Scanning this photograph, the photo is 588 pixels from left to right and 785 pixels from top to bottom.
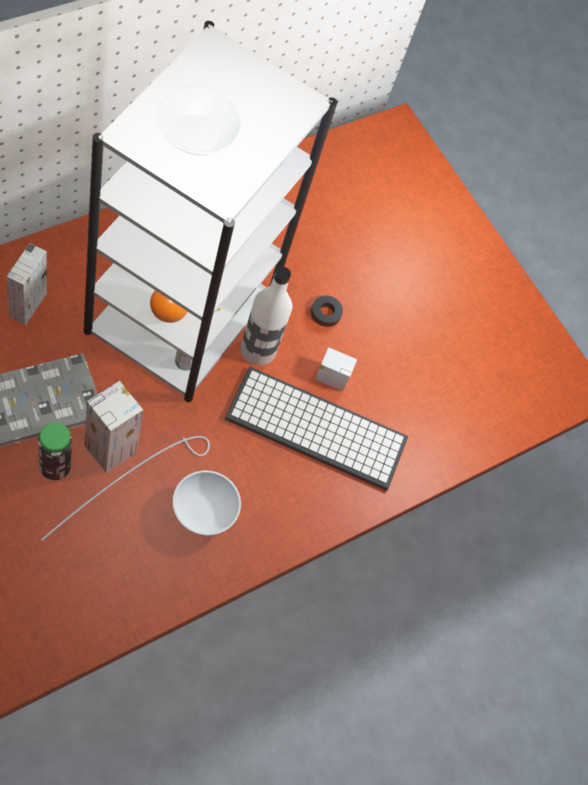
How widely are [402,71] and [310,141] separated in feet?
3.66

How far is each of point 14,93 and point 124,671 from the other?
52.20 inches

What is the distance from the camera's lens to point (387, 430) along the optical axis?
238.9cm

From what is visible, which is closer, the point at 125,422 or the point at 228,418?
the point at 125,422

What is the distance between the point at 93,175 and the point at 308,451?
73.5cm

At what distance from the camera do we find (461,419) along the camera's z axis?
245.2 cm

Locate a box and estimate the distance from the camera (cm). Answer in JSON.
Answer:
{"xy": [27, 284], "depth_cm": 224.3}

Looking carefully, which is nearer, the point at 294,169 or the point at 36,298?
the point at 294,169

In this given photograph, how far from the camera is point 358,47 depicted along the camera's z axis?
2634 mm

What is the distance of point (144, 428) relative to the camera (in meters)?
2.31

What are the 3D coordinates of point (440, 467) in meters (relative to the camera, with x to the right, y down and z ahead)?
(0.301, 0.153, 2.393)

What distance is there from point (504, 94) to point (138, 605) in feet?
7.49

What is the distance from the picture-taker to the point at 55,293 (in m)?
2.41

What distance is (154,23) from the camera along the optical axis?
2.20 meters

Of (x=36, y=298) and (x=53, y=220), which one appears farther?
(x=53, y=220)

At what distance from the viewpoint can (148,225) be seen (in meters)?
1.96

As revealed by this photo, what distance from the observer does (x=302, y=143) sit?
2.70 metres

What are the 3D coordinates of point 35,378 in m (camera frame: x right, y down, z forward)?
(-0.509, -0.028, 2.294)
